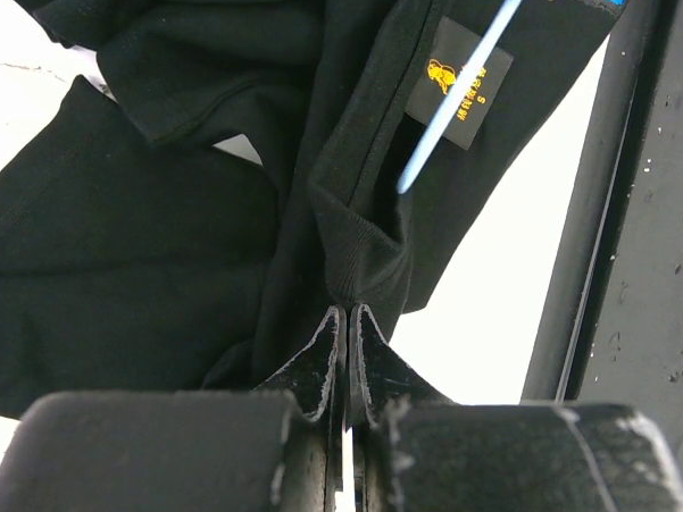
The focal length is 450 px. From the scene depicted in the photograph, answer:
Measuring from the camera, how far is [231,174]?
0.24 metres

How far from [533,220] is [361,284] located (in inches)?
6.22

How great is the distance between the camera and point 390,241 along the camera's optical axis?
0.16 meters

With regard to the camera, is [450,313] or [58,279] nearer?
[58,279]

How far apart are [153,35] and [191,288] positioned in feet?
0.40

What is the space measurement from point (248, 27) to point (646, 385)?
30.5 centimetres

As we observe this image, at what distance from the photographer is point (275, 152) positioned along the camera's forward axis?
214 mm

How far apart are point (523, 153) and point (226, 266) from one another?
0.601 ft

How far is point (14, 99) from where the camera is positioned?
0.24 meters

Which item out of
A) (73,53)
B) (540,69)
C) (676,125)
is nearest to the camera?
(540,69)

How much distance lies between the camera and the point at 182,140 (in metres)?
0.22

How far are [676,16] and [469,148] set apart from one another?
0.589 ft

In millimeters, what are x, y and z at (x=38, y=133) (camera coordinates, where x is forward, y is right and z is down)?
(239, -161, -65)

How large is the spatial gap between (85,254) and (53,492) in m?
0.23

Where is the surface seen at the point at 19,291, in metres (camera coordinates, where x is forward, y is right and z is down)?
(0.226, -0.162, 0.018)

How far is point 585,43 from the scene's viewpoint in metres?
0.23

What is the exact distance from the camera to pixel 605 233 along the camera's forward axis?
271 millimetres

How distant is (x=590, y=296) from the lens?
0.27 metres

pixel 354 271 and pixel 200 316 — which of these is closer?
pixel 354 271

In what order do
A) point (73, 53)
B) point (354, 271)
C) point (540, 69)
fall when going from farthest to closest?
point (73, 53), point (540, 69), point (354, 271)

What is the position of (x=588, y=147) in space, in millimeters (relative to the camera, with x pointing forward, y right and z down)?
(268, 152, -67)

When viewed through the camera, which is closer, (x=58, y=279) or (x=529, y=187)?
(x=58, y=279)

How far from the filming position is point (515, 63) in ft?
0.71
